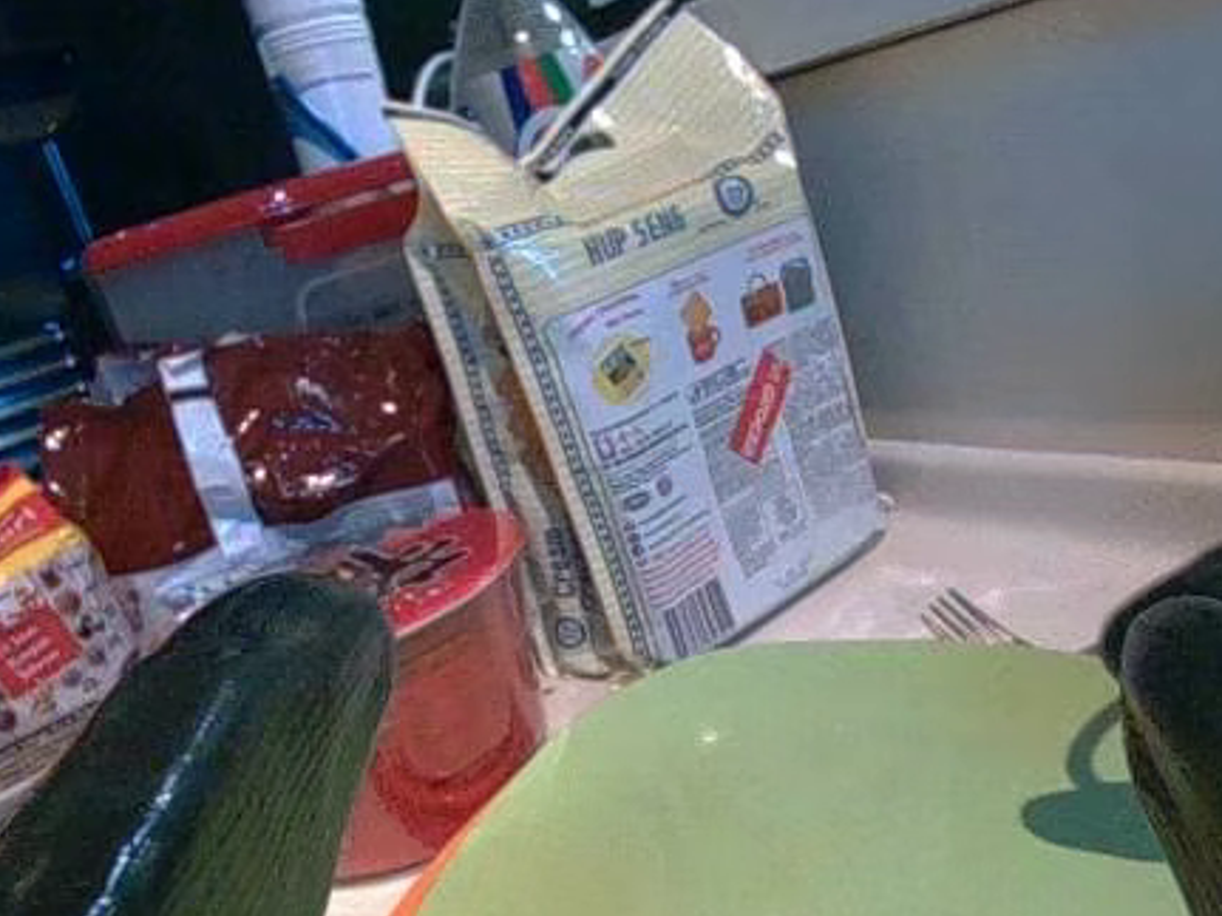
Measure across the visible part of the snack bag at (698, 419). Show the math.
Actual size ≈ 21.9 cm
Opposite edges: (576, 100), (772, 611)
Size in pixels = √((772 − 576)² + (611 − 100)²) = 547 px
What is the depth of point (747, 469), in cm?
44.6
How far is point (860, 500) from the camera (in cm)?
48.9
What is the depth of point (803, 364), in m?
0.459
